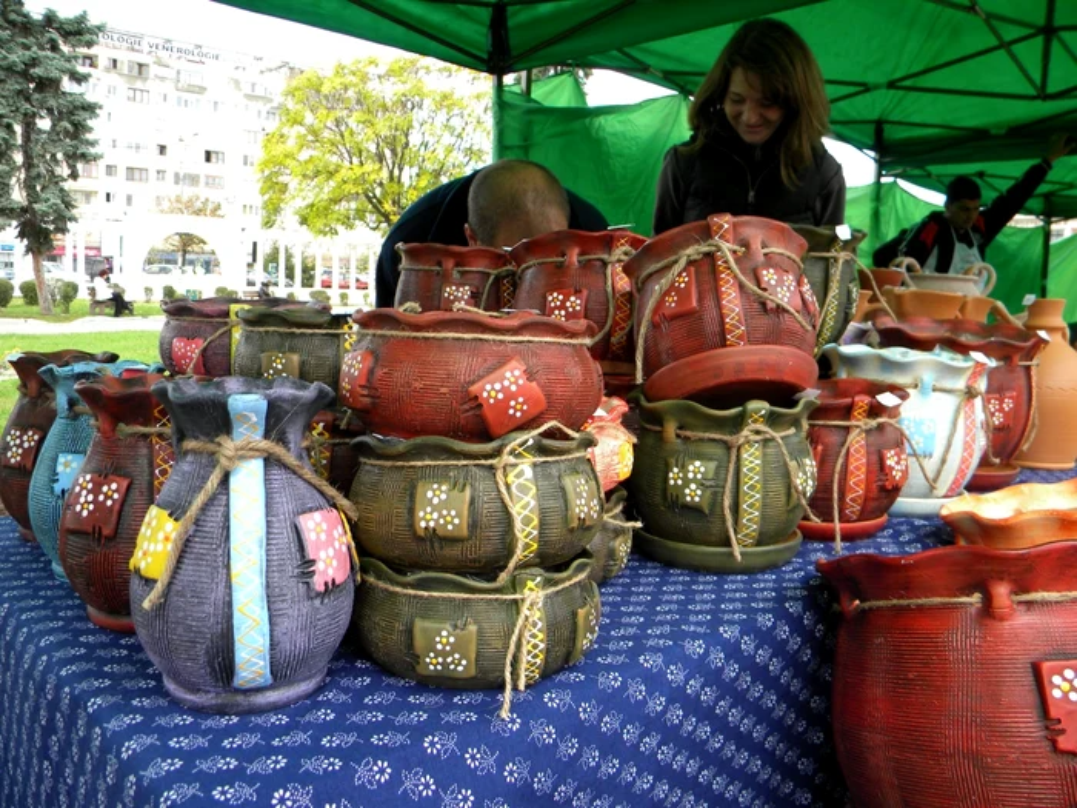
What's the depth of the green ceramic pot at [470, 500] in this frame?
(A) 215 cm
(B) 103 cm
-> B
What distance is the red ceramic pot at [470, 374] from the camera at?
(A) 107 cm
(B) 156 cm
-> A
How far back from the lens is the ceramic pot at [242, 553]?
(A) 143 cm
(B) 94 cm
-> B
Tell me the distance from the viewpoint to the spot at [260, 325].
(A) 254 cm
(B) 121 cm
-> B
Which of these two is further from the camera: the spot at [696, 451], the spot at [106, 560]?
(A) the spot at [696, 451]
(B) the spot at [106, 560]
-> A
Distance from camera to the spot at [379, 573]: does it exceed 240 cm?
(A) Yes
(B) No
-> B
Determine the distance from the red ceramic pot at [470, 374] to the ceramic pot at [242, 553].
(A) 16 cm
(B) 26 cm
-> B
Judging from the image, how far is the spot at [696, 451] from the green ceramic pot at [470, 500]?
(A) 39 cm
(B) 84 cm
(C) 18 cm
-> A
